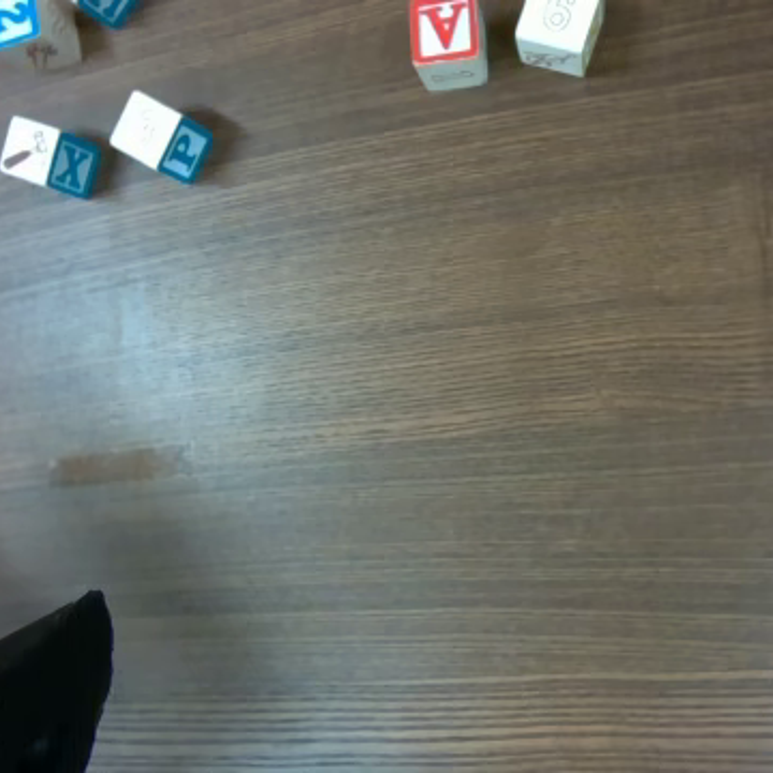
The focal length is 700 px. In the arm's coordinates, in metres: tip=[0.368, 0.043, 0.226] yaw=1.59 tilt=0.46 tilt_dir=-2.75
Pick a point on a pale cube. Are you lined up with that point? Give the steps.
Pale cube: at (35, 39)
Spot straight below the gripper: (539, 459)
Offset right in the picture ≈ -0.256 m
Offset up in the picture ≈ 0.210 m
Picture right, in the arm's axes = (cos(yaw), sin(yaw)) = (cos(1.59), sin(1.59)) = (-0.019, 1.000)
Picture up, in the arm's axes = (-sin(yaw), cos(yaw)) = (-1.000, -0.019)
Move = offset right × picture right + offset up × picture up = -0.256 × (-0.019, 1.000) + 0.210 × (-1.000, -0.019) = (-0.205, -0.260) m
New position = tip + move = (0.368, 0.043) + (-0.205, -0.260) = (0.163, -0.217) m
Length of the move = √((-0.205)² + (-0.260)²) = 0.331 m
Lined up (within 0.02 m)? 0.331 ≥ 0.02, so no
